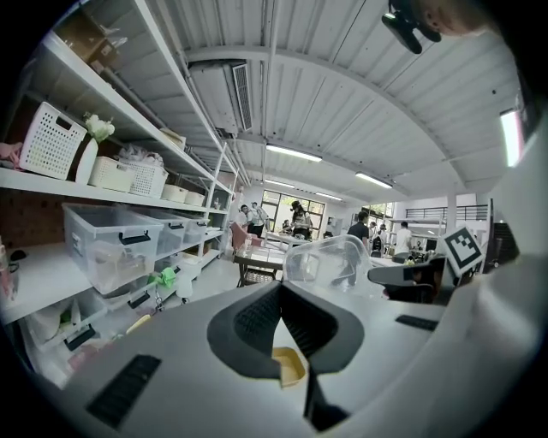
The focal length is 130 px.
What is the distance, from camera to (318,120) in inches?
74.09

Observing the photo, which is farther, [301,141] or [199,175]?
[301,141]

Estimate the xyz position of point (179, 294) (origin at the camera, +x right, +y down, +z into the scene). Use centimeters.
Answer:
(-86.3, 67.8, 89.7)

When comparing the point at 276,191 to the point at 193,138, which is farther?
the point at 276,191

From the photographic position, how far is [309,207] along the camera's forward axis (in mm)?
4834

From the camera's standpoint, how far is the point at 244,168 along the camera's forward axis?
4486 mm

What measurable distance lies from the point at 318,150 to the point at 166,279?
11.433 feet

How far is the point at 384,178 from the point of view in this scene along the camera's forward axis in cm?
306.9

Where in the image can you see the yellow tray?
[291,366]

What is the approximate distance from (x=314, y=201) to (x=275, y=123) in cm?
328.5

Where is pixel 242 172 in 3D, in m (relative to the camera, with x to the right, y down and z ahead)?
(-1.173, -1.627, 4.305)

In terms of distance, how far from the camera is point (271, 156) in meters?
3.63

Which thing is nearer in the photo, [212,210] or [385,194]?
[212,210]

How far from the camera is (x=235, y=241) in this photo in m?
2.68

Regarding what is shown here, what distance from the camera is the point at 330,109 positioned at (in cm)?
159.2

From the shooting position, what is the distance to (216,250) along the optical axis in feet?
8.25

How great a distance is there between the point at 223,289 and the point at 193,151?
2.13m

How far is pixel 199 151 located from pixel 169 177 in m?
0.63
